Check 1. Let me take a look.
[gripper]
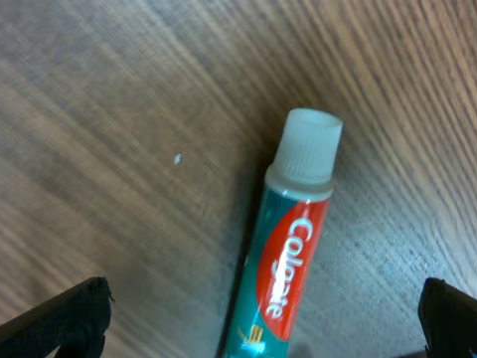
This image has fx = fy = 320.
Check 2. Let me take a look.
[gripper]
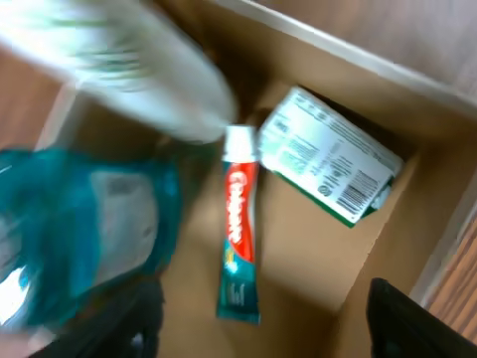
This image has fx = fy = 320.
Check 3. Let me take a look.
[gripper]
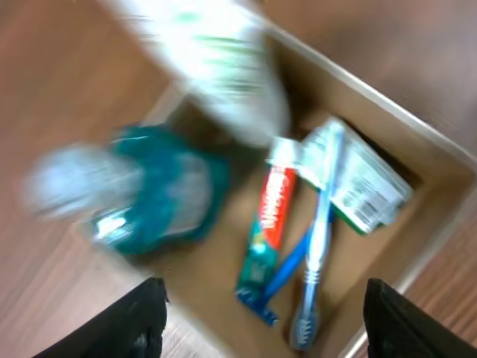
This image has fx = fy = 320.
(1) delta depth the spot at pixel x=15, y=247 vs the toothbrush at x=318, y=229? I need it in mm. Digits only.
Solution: 109
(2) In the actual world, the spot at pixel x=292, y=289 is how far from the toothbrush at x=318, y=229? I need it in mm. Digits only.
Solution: 65
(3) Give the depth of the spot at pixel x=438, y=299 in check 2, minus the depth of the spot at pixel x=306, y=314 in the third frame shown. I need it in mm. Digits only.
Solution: -55
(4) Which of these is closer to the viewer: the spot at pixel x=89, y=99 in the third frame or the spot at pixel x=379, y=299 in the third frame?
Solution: spot at pixel x=379, y=299 in the third frame
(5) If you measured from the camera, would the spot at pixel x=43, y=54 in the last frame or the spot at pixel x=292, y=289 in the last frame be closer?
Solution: spot at pixel x=292, y=289 in the last frame
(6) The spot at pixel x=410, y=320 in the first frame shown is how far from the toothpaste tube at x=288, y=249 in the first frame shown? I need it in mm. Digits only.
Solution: 90
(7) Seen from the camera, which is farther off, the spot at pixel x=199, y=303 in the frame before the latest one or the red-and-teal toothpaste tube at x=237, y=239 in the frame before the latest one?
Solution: spot at pixel x=199, y=303 in the frame before the latest one
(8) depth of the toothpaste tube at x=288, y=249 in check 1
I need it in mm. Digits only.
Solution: 102
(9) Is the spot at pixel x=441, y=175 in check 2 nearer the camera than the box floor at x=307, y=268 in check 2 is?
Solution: yep
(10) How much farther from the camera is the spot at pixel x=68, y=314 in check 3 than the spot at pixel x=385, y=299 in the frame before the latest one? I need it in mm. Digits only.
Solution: 267
